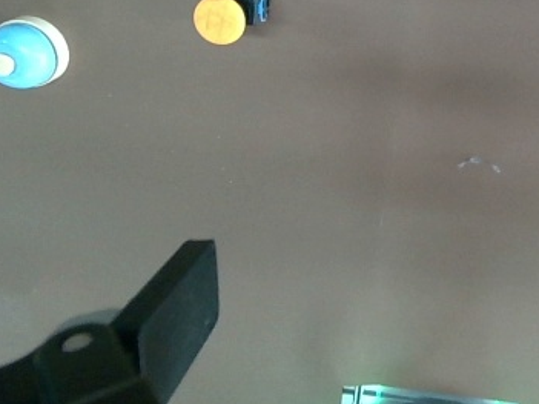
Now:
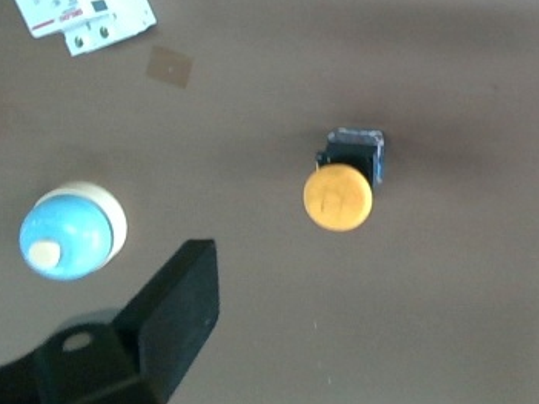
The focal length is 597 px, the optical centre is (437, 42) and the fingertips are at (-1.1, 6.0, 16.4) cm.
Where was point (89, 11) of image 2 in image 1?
out of view
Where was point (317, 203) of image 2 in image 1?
[203, 22]
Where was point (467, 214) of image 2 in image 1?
[334, 51]
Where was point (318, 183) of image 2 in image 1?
[204, 7]
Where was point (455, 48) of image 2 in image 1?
out of view
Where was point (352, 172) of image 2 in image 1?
[230, 0]
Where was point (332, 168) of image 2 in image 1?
out of view
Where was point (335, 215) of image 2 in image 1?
[217, 32]
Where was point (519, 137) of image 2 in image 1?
out of view
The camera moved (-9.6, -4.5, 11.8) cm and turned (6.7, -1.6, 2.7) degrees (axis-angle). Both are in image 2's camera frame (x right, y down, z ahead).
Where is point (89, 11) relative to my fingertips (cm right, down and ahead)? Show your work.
Same point in image 1: out of view, so can't triangulate
Depth ≈ 33.6 cm
Right of the camera ≈ -19.8 cm
Down from the camera ≈ -1.8 cm
Offset = (right, down, depth) − fingertips = (-19.8, -1.8, 33.6) − (-1.1, 6.0, 16.4) = (-18.7, -7.8, 17.2) cm
Would the fingertips close on that exact spot? no
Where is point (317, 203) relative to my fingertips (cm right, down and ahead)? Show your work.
Same point in image 1: (203, 22)
Lens distortion: small
Corrected for the turn = (203, 22) rotated by (-6.7, 1.6, -2.7) degrees = (222, 102)
Parallax in y = 102 − 203 = -101 px
Pixels from centre = 102 − 42 = 60 px
Depth = (focal length × move down − pixels from centre × move ahead) / parallax = (597 × (-4.5) − 60 × 11.8) / (-101) = (-2686.5 − 708) / (-101) = -3394.5 / (-101) = 33.6 cm
Right of the camera = (x − centre x) × depth / focal length = (317 − 437) × 33.6 / 597 = -6.8 cm
Down from the camera = (y − centre y) × depth / focal length = (203 − 42) × 33.6 / 597 = 9.1 cm
Offset = (right, down, depth) − fingertips = (-6.8, 9.1, 33.6) − (-1.1, 6.0, 16.4) = (-5.7, 3.1, 17.2) cm
Would the fingertips close on that exact spot? no
